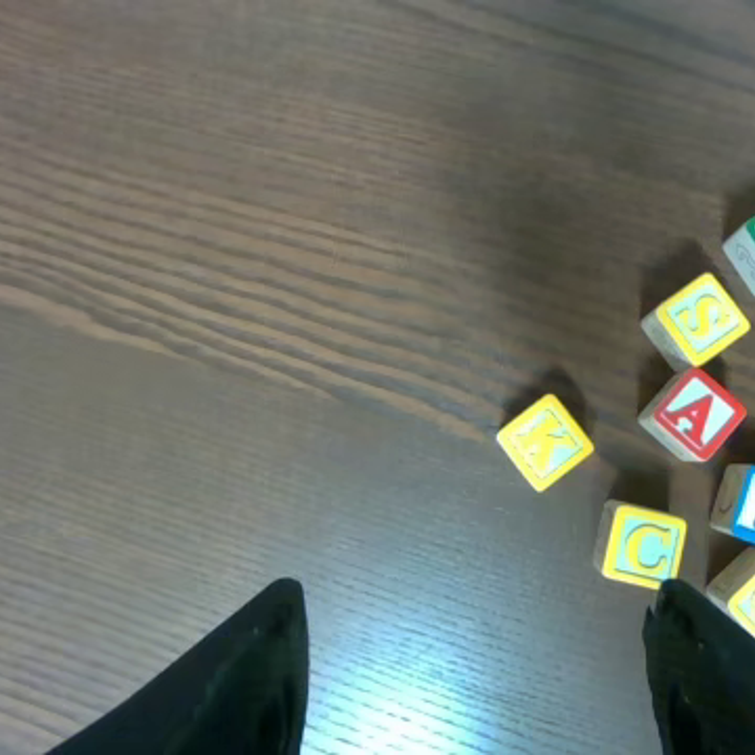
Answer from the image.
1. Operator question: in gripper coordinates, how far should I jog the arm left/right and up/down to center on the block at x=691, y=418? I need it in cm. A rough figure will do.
9 centimetres right / 7 centimetres down
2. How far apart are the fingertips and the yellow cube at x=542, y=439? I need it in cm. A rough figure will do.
19 centimetres
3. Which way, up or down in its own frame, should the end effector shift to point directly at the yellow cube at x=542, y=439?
down
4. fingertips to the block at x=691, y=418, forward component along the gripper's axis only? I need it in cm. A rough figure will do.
17 centimetres
